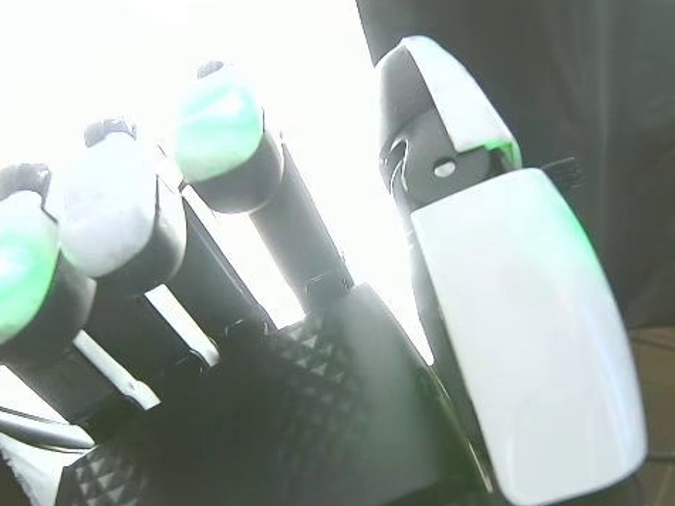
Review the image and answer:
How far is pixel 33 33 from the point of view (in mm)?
379

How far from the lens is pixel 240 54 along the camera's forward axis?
0.491 metres

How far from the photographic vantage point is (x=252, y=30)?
1.621 feet

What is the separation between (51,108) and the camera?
39.0 cm

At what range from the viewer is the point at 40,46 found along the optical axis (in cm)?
38.2

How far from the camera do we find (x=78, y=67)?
40.0 centimetres

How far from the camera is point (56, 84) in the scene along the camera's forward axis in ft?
1.282

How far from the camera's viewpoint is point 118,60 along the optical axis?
0.417 metres
